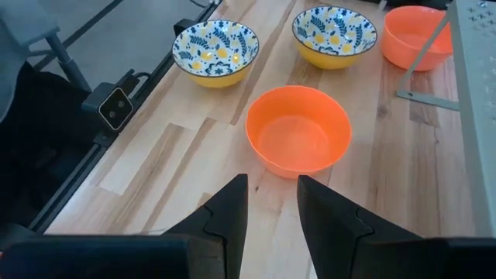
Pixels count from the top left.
Across and up/down, how far is the patterned bowl at (335,33) from where the TCP is pointing? Reply in plain English.

To line the gripper up with the patterned bowl at (335,33), it should move 131 millimeters to the right and 78 millimeters up.

In gripper-forward terms, how far away is the patterned bowl at (335,33) from the tips? Reply in plain English.

Only counting the approach direction, the patterned bowl at (335,33) is forward of the fingertip plane by 353 millimeters.

